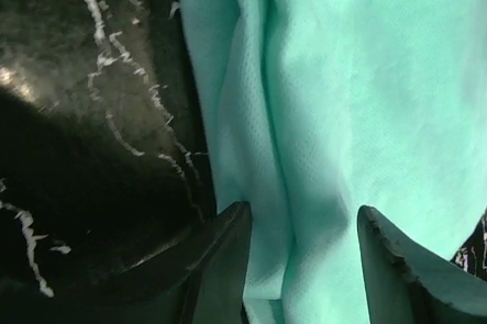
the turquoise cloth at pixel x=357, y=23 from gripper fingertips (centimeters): 8
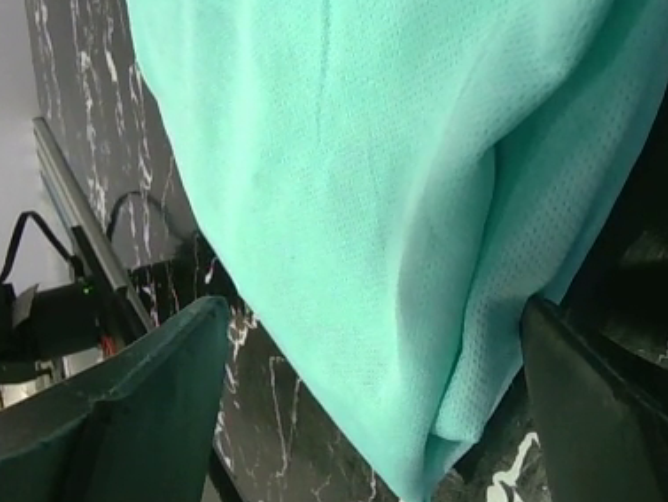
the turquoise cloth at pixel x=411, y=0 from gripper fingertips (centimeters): 6
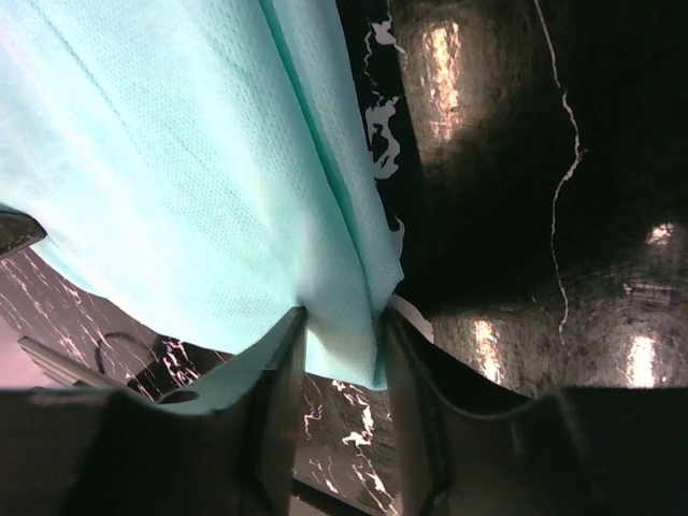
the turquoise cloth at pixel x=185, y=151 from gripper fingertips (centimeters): 7
